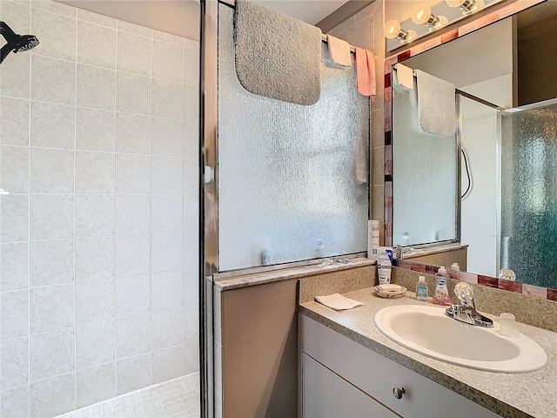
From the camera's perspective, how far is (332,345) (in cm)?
115

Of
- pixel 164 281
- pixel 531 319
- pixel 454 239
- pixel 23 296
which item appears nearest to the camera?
pixel 531 319

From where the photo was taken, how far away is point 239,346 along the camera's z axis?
118cm

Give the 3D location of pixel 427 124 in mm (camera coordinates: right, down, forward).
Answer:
(721, -406, 1484)

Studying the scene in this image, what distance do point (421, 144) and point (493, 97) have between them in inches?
13.9

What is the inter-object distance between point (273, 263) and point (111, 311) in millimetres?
1221

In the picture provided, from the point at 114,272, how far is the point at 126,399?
795 mm

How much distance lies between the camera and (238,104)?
124 cm

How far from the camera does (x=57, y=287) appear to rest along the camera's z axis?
1.74 m

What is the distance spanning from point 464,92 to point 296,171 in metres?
0.79

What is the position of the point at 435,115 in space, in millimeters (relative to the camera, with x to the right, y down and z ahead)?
(736, -438, 1439)

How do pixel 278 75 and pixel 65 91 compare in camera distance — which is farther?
pixel 65 91

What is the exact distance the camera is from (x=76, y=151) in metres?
1.77

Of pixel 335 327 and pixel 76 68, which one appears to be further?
pixel 76 68

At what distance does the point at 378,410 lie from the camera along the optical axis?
0.97 meters

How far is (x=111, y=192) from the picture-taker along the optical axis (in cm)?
188

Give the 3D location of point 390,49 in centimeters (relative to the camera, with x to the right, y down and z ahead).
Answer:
(58, -83, 159)

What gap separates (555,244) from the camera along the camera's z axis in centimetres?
105

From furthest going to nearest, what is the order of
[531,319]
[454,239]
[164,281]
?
[164,281]
[454,239]
[531,319]

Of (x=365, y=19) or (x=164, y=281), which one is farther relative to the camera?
(x=164, y=281)

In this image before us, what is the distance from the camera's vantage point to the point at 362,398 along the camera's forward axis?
103cm

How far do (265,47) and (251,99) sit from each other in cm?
22

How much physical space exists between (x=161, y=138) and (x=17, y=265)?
1.06 metres
